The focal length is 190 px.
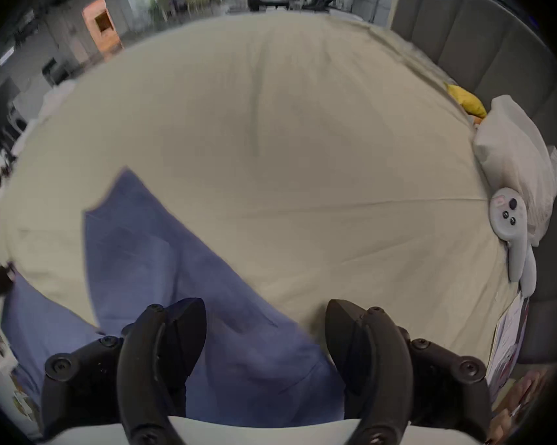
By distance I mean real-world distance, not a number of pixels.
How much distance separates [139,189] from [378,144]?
0.203m

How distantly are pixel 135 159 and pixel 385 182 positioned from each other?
0.209 metres

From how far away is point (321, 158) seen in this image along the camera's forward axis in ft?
0.426

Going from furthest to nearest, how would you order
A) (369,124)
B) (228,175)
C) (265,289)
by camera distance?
(369,124) > (228,175) > (265,289)

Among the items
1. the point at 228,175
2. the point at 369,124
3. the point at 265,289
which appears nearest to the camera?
the point at 265,289

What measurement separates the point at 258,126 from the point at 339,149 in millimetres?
68

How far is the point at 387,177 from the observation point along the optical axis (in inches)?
5.08

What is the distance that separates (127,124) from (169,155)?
95 mm

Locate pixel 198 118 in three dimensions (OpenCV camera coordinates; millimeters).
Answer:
(-71, -94, 139)

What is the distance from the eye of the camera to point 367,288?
0.343 feet

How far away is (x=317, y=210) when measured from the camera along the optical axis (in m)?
0.118

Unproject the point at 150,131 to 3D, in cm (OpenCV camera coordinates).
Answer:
(-12.1, -8.7, 13.4)

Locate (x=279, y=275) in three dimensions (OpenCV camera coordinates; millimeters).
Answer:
(1, 31, 104)

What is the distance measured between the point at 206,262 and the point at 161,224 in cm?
4.5

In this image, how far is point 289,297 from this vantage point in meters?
0.101

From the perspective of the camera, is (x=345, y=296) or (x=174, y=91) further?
(x=174, y=91)

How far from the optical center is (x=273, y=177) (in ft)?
0.404

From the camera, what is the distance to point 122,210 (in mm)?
114

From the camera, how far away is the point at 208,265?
10.8 centimetres

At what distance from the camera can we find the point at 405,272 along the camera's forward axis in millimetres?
108

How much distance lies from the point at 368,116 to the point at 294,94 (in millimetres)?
77

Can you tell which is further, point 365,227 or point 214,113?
point 214,113
